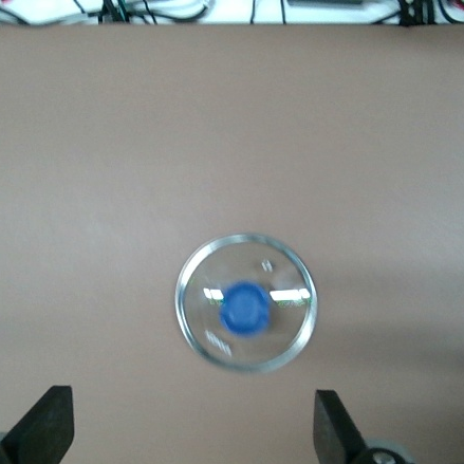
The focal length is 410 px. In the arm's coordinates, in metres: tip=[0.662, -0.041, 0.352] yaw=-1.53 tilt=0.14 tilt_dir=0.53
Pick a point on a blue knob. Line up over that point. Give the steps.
Blue knob: at (243, 314)
Where the gripper would land: (229, 322)
Gap right in the image ≈ 0.016 m
Gap up in the image ≈ 0.009 m
Image right, in the arm's axes = (cos(yaw), sin(yaw)) = (cos(-1.53), sin(-1.53)) = (0.041, -0.999)
Image up, in the arm's axes = (-sin(yaw), cos(yaw)) = (0.999, 0.041)
Move = gap right * image right + gap up * image up = 0.016 * (0.041, -0.999) + 0.009 * (0.999, 0.041) = (0.010, -0.016) m
New position = tip + move = (0.662, -0.041) + (0.010, -0.016) = (0.672, -0.057) m
Length of the move = sqrt(0.010^2 + (-0.016)^2) = 0.019 m
Lined up before the move (within 0.02 m)? 0.019 < 0.02, so yes
